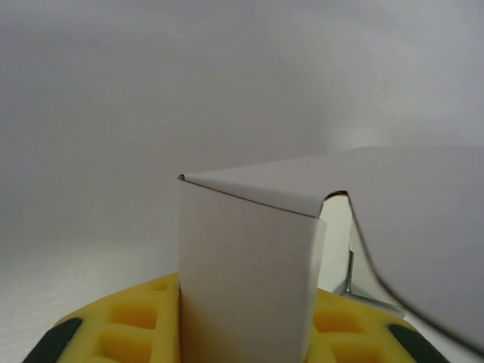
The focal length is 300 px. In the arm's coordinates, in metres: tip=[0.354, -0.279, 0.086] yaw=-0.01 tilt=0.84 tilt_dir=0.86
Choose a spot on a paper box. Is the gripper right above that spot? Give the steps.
Paper box: pixel (249, 274)
Spot straight below the gripper: (163, 266)
Error right in the picture ~ -0.020 m (as if seen from straight overhead; perspective puts the point's pixel right of the landing spot)
Error up in the picture ~ 0.010 m (as if seen from straight overhead; perspective puts the point's pixel below the landing spot)
Picture right, in the arm's axes = (cos(yaw), sin(yaw)) = (cos(-0.01), sin(-0.01)) = (1.000, -0.010)
Picture up, in the arm's axes = (-sin(yaw), cos(yaw)) = (0.010, 1.000)
Move = error right * picture right + error up * picture up = -0.020 * (1.000, -0.010) + 0.010 * (0.010, 1.000) = (-0.020, 0.010) m
New position = tip + move = (0.354, -0.279) + (-0.020, 0.010) = (0.334, -0.269) m
Length of the move = sqrt((-0.020)**2 + 0.010**2) = 0.022 m
Lined up (within 0.02 m)? 0.022 >= 0.02, so no
